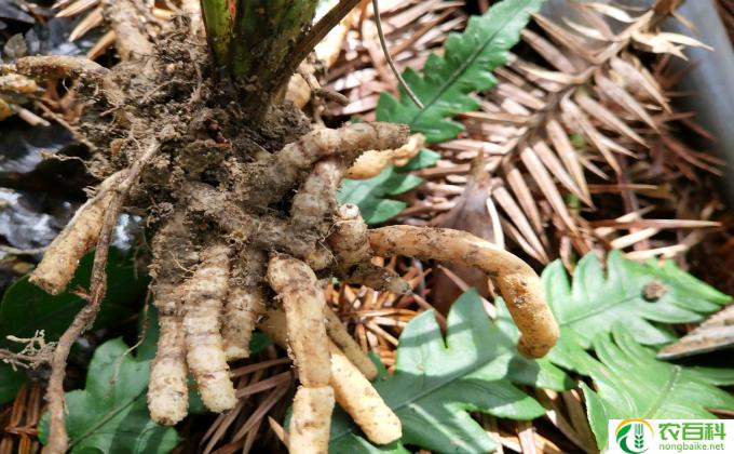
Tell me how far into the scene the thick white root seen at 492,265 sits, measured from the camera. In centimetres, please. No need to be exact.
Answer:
It's roughly 24 cm from the lens.
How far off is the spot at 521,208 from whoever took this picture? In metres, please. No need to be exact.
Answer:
The camera is 0.33 m from the spot at 521,208.
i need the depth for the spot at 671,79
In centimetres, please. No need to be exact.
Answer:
That's 35 cm.
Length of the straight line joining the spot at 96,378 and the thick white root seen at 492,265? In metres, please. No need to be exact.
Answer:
Around 0.14 m, point to point.
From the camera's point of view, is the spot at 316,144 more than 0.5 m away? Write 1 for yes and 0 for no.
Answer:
0
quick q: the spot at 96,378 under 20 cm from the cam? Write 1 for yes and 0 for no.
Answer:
0
